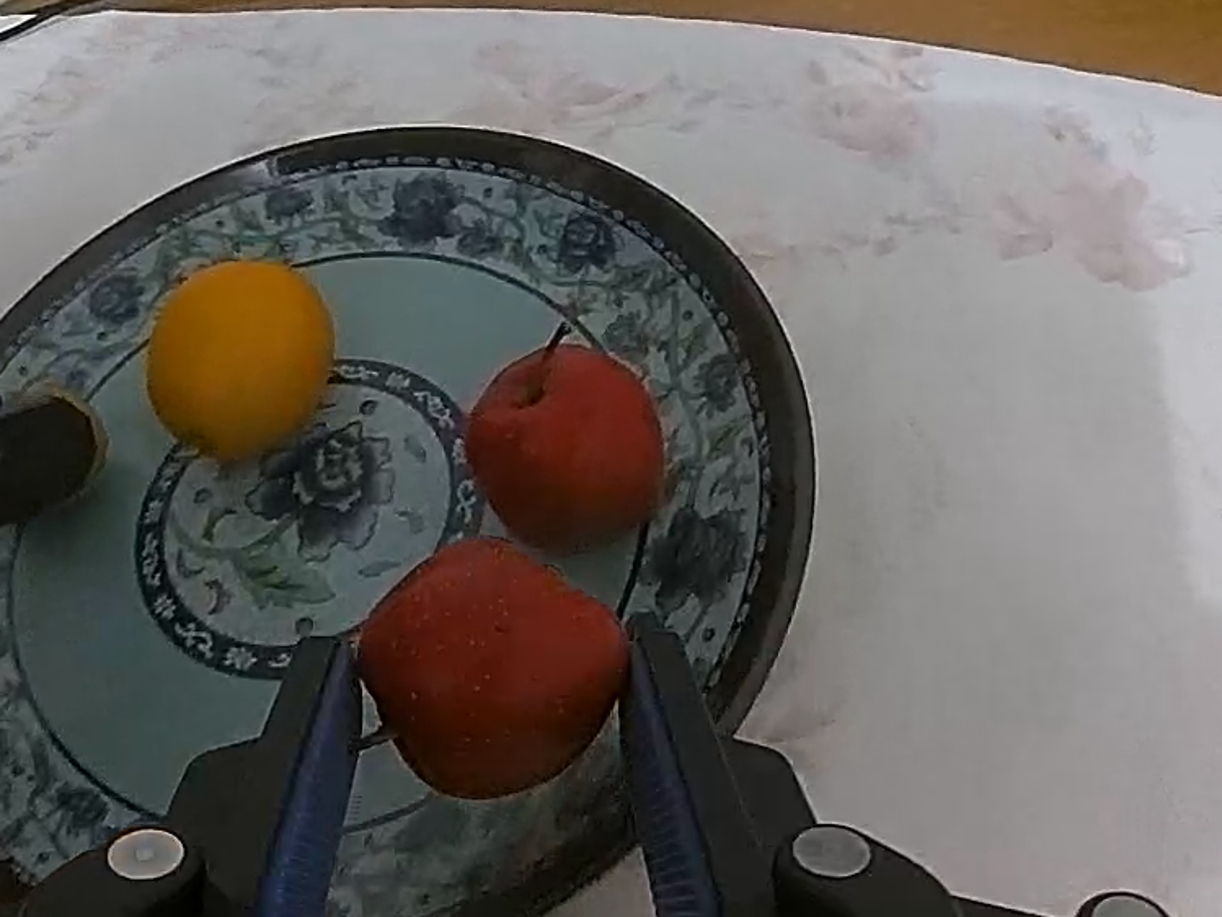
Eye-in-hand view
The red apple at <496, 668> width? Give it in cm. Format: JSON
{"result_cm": 2.8}
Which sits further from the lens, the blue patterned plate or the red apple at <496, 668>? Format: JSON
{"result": "blue patterned plate"}
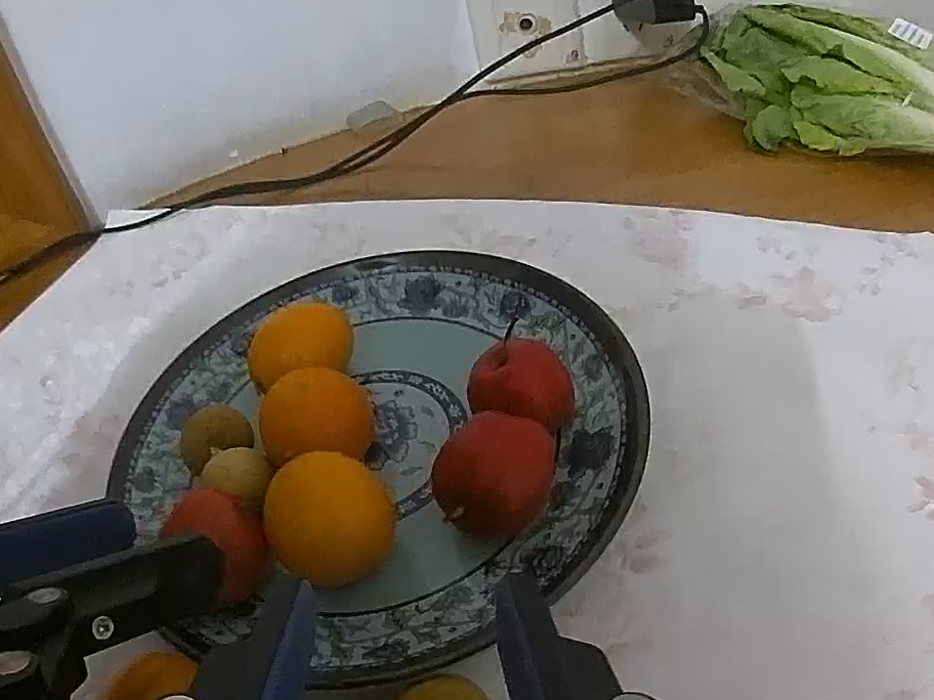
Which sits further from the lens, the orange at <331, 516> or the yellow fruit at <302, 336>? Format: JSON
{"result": "yellow fruit"}
